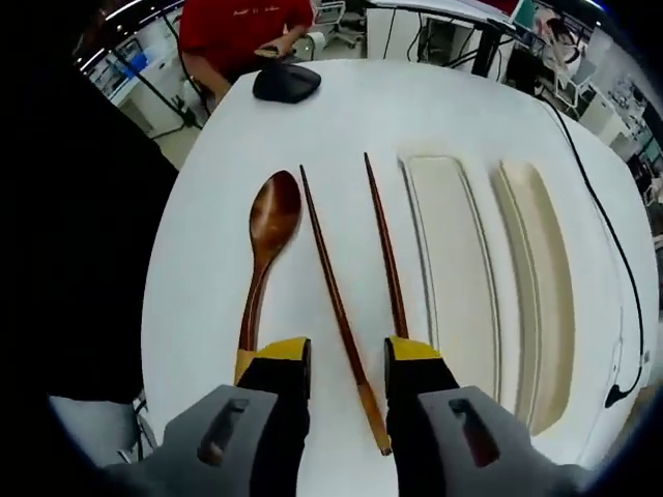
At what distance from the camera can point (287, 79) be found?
0.20 m

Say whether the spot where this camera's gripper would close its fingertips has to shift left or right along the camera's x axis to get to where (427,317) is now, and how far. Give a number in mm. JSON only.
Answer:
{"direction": "right", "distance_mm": 44}

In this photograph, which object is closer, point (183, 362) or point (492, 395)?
point (492, 395)

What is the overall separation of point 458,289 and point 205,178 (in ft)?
0.82

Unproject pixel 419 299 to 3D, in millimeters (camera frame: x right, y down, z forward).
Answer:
(50, 38, 135)

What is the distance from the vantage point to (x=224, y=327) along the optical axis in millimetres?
136

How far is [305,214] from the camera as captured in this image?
16.3 centimetres

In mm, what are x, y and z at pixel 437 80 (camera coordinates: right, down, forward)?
(135, -231, 228)

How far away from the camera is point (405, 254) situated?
147mm

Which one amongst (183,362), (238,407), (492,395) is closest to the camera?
(238,407)

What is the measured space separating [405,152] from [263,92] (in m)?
0.20

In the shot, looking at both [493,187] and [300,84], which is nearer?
[493,187]

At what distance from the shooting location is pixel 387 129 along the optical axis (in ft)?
0.62

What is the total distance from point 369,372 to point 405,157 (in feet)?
0.56

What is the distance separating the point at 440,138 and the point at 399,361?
7.79 inches

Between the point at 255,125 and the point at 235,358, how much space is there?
0.23 m

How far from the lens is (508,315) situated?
12.3 centimetres

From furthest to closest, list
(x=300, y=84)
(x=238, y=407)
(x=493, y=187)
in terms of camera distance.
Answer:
(x=300, y=84)
(x=493, y=187)
(x=238, y=407)

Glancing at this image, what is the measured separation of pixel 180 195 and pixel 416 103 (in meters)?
0.28

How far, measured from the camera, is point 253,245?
149mm

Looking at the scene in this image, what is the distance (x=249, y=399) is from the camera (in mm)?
55

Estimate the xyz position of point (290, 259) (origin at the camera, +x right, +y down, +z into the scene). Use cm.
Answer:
(-3.7, 1.2, 15.2)

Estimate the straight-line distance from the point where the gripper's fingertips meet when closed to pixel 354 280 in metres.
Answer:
0.03

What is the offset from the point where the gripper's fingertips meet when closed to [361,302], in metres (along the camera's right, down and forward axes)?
(0.000, -0.016, 0.011)

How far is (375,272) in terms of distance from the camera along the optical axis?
14.4cm

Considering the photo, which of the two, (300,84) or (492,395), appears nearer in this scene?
(492,395)

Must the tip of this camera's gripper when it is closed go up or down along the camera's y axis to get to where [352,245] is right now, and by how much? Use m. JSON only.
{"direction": "up", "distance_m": 0.053}
